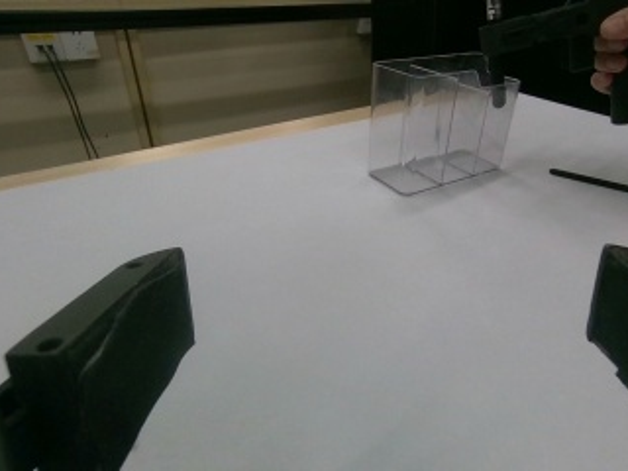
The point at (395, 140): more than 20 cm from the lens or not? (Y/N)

Y

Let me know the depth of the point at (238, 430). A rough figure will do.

18 cm

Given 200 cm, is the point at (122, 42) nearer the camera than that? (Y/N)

Y

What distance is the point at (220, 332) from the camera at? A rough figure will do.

23 cm

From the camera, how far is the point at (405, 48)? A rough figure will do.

130 cm

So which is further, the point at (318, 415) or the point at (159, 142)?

the point at (159, 142)

